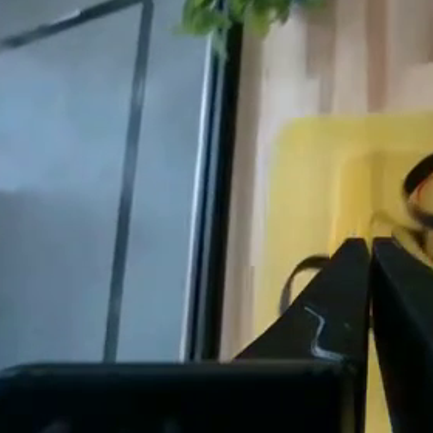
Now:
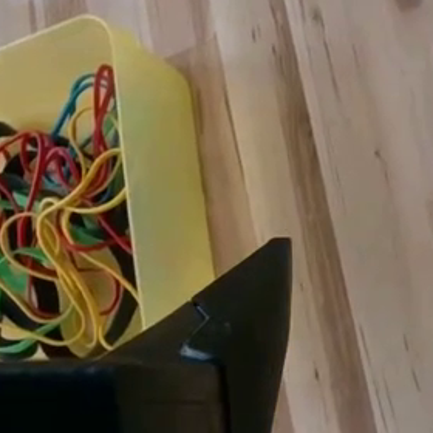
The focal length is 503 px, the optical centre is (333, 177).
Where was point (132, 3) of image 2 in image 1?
out of view
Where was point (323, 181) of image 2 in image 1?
out of view
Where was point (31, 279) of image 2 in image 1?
out of view
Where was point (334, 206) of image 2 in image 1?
out of view
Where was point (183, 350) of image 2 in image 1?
on the gripper
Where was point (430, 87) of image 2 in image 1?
out of view
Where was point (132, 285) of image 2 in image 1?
out of view
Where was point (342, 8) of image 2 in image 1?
out of view
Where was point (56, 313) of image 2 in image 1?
out of view
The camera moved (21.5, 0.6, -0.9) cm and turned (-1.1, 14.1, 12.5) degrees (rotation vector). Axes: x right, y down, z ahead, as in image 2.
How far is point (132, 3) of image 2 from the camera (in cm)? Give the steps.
Match in image 1: out of view, so can't triangulate
Depth ~ 30.4 cm
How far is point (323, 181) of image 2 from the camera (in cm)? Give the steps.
Match in image 1: out of view, so can't triangulate
Depth ~ 25.3 cm
